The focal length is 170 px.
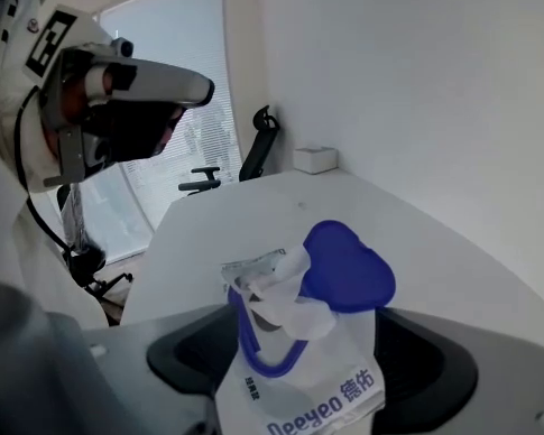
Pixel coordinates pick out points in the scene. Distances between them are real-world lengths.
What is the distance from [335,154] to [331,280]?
0.525 metres

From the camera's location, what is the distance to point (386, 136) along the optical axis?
325 millimetres

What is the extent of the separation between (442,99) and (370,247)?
29.9cm

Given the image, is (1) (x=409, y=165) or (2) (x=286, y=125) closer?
(1) (x=409, y=165)

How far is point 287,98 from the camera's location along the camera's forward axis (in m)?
0.828

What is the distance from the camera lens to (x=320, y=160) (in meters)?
0.526

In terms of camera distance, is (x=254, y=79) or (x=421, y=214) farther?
(x=254, y=79)

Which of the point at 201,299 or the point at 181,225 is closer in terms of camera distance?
the point at 201,299

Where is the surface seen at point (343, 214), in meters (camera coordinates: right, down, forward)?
(0.147, -0.007, 0.325)

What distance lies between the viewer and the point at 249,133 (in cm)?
135.2

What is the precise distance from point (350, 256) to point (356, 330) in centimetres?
8.4

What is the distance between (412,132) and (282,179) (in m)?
0.382

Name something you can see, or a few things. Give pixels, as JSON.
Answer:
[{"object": "white wipe", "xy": [282, 303]}]

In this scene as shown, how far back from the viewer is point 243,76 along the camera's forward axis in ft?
3.740

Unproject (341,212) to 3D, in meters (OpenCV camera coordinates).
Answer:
(0.145, -0.012, 0.333)

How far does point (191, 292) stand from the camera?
231 mm

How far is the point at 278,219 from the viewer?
1.149 ft

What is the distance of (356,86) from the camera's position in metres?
0.360
